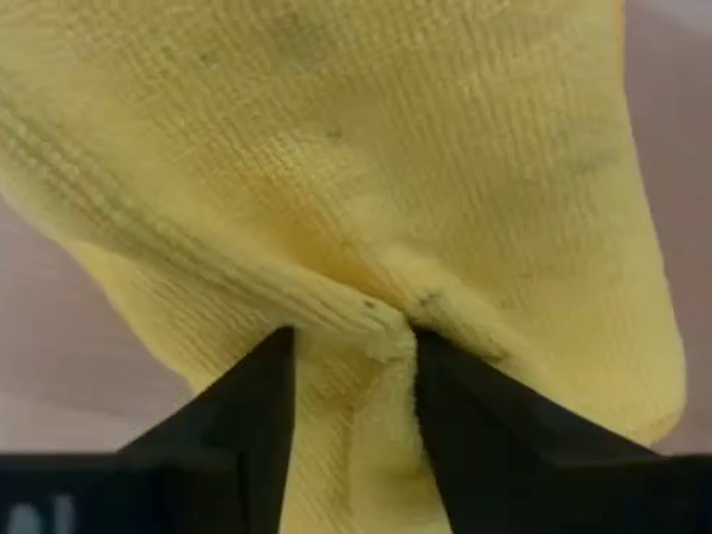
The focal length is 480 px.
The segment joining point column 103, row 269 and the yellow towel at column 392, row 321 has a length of 6.3 centimeters.
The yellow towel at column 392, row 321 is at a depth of 9.8 centimeters.
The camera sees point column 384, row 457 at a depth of 10.4 centimeters.
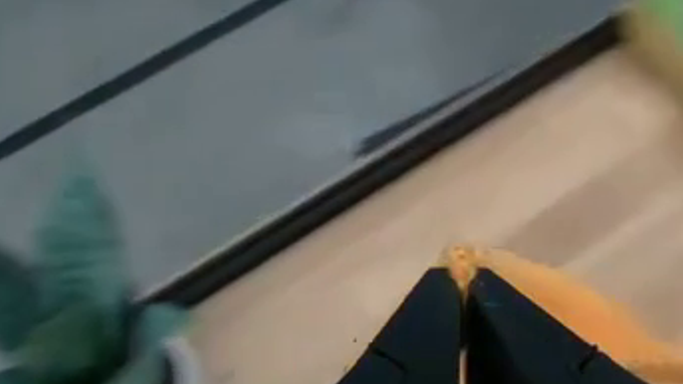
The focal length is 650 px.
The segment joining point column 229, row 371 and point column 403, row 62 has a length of 134.1 centimeters.
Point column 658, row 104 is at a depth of 55.5 centimeters.
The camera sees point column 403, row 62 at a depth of 171.7 centimeters.
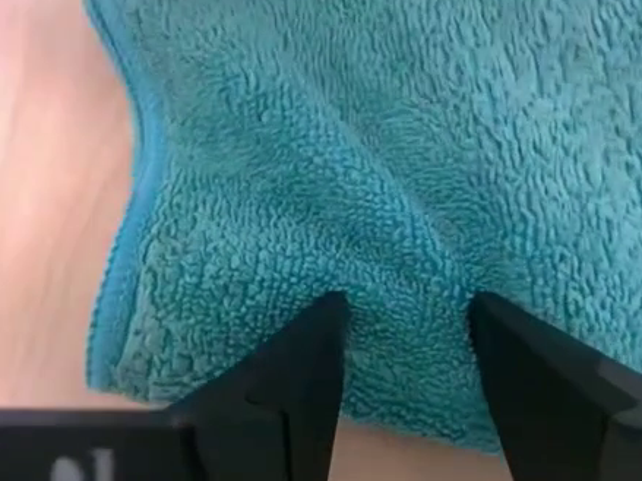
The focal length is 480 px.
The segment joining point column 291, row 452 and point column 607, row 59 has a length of 11.7 centimeters.
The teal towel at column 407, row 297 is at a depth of 10.9 centimeters.
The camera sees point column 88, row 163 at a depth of 13.3 centimeters.
